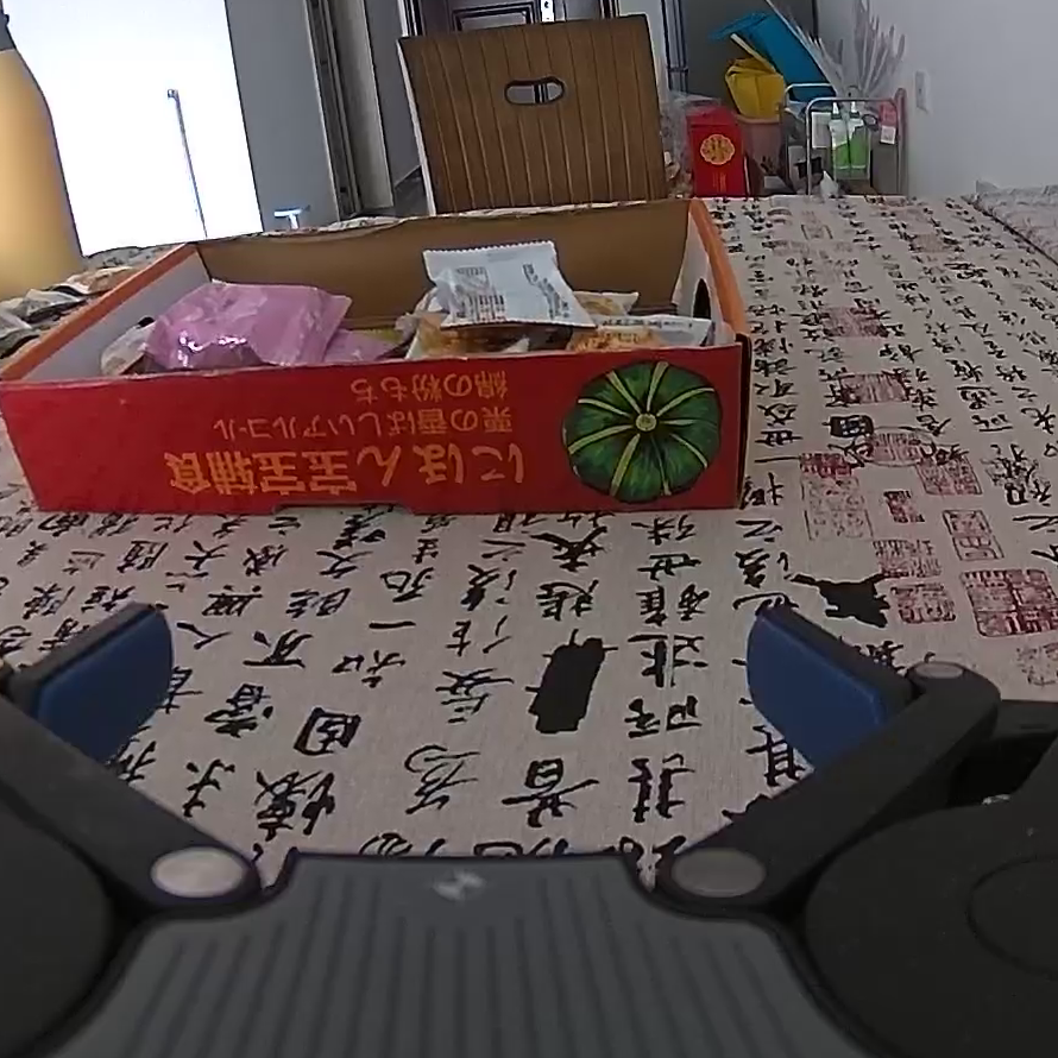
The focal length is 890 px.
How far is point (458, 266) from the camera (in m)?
0.399
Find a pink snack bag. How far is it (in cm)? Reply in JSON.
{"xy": [225, 322], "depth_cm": 39.9}
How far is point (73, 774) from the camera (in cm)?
6.5
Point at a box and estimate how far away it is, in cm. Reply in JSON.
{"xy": [542, 429], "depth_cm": 32.6}
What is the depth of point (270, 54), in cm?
303.4
